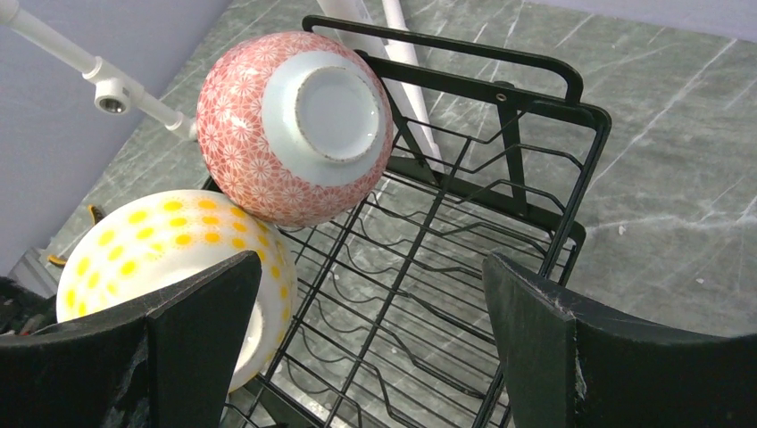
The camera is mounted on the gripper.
Determine the left-right offset of the pink-patterned bowl near column 295, row 125 from the fingertips. I need it in millimeters. Reply in plain English.
That's 37 millimetres to the left.
Going 150 millimetres along the direction the fingers point: short of the pink-patterned bowl near column 295, row 125 still?
no
How far must the jaws travel forward to reach the level of the rack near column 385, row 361? I need it in millimeters. Reply in plain English.
The rack: 64 millimetres.
Advance the TCP 50 millimetres along its approach direction: would it remain short of the yellow-dotted bowl near column 174, row 232?
no
